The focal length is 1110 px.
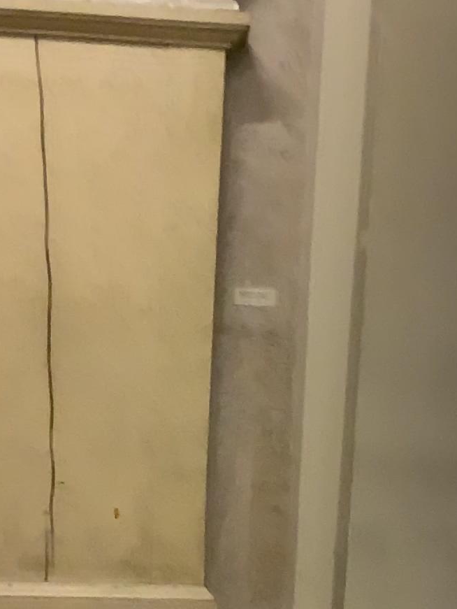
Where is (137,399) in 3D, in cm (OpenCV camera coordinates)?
(-37, 38, 446)

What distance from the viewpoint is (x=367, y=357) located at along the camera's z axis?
14.5ft

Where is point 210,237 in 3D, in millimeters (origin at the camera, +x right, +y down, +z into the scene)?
(-74, -275, 4691)

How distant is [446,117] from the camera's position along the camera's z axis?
4407mm

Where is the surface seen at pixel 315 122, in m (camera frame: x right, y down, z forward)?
(0.35, -0.73, 4.63)

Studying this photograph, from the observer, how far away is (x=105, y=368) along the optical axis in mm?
4453

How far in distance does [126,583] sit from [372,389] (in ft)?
4.18

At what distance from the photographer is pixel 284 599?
469 cm

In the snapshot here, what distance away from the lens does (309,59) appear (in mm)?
4678

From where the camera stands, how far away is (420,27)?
440cm

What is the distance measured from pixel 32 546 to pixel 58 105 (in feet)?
5.72

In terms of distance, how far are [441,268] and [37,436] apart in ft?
5.68

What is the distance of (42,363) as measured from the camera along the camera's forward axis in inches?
175

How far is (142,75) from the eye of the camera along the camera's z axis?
446 cm

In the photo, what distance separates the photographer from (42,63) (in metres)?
4.42
